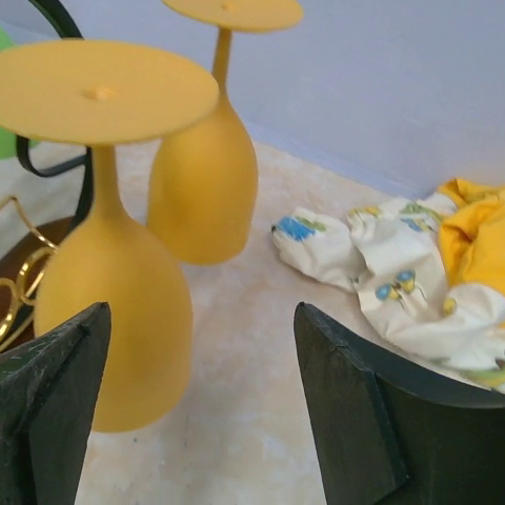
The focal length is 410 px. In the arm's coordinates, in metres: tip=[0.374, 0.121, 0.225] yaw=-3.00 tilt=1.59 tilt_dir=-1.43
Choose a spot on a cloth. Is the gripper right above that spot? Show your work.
Cloth: at (446, 270)
Where the gripper would land: (176, 466)
Offset right in the picture ≈ 0.228 m
Offset up in the picture ≈ 0.144 m
Picture right, in the arm's axes = (cos(yaw), sin(yaw)) = (cos(-3.00), sin(-3.00)) = (-0.990, -0.141)
Picture up, in the arm's axes = (-sin(yaw), cos(yaw)) = (0.141, -0.990)
Move = offset right · picture right + offset up · picture up = 0.228 · (-0.990, -0.141) + 0.144 · (0.141, -0.990) = (-0.205, -0.175) m
Target = tip + move = (0.374, 0.121) + (-0.205, -0.175) = (0.169, -0.054) m
Distance to move = √((-0.205)² + (-0.175)²) = 0.270 m
Lined up (within 0.02 m)? 0.270 ≥ 0.02, so no
